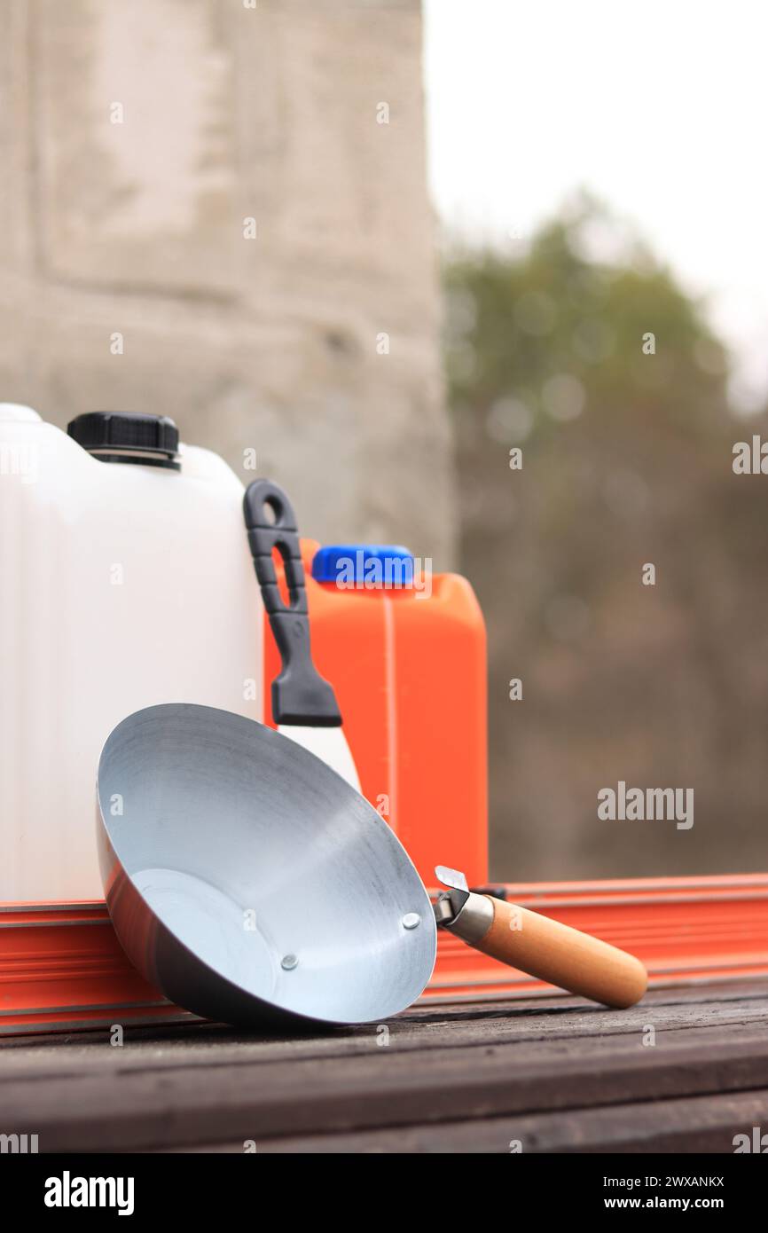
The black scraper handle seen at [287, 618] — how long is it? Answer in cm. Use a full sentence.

The true length of the black scraper handle seen at [287, 618], not its pixel size, is 13.3 centimeters.

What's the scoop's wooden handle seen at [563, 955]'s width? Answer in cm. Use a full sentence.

For the scoop's wooden handle seen at [563, 955], the width is 2.8 centimeters.

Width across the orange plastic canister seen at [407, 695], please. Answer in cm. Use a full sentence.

The physical width of the orange plastic canister seen at [407, 695] comes out to 12.1 centimeters.

